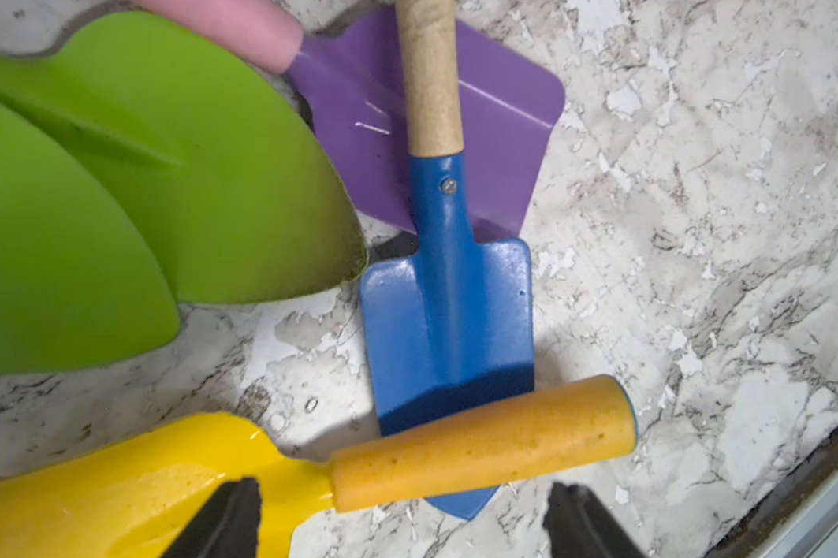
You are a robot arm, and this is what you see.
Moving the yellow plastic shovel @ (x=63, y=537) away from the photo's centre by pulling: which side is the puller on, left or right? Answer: left
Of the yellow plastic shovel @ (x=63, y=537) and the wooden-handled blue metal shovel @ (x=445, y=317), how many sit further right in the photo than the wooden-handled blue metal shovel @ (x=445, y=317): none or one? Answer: none
